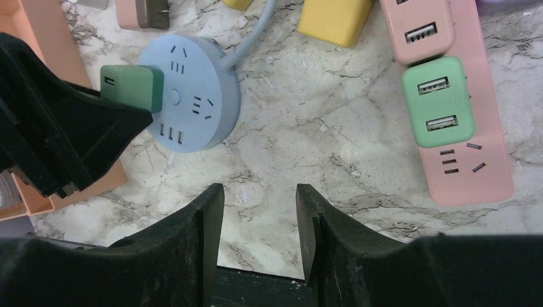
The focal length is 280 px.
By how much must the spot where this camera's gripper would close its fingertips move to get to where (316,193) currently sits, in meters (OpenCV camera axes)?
(0.026, -0.001, -0.022)

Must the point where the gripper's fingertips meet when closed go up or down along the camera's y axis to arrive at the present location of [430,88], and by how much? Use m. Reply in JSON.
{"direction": "up", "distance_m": 0.050}

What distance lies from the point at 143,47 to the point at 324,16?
20.8 centimetres

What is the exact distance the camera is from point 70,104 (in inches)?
6.84

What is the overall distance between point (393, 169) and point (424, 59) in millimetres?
104

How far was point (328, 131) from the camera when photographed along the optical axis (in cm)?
22.9

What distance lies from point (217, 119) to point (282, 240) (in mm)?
136

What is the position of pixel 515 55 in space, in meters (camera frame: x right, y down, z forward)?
(0.146, -0.060, 0.165)

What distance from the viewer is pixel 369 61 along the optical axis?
0.661ft

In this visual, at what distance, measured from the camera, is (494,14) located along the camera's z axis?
16.5 cm

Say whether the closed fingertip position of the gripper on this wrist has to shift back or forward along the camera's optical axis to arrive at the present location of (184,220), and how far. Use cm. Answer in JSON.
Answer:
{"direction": "back", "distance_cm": 5.6}

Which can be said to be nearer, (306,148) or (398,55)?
(398,55)

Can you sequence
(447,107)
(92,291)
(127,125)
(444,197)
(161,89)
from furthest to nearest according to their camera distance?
(161,89), (127,125), (444,197), (447,107), (92,291)

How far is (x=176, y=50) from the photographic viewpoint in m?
0.241

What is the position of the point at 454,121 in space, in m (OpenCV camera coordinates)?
(0.085, -0.016, 0.129)

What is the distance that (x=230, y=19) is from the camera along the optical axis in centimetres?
24.2

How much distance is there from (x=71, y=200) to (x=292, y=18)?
30.4cm

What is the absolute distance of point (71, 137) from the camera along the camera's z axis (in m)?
0.182

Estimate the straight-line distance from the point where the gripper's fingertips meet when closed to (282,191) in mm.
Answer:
117

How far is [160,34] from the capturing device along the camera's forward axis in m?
0.280

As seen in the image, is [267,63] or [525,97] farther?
[267,63]

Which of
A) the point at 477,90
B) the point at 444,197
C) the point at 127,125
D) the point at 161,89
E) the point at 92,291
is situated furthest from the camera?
the point at 161,89

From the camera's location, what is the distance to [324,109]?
0.740 ft

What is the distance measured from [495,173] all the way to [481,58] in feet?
0.221

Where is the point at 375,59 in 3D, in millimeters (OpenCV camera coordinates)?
(74, -70, 199)

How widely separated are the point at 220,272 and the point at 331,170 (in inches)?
7.68

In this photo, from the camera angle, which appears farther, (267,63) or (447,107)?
(267,63)
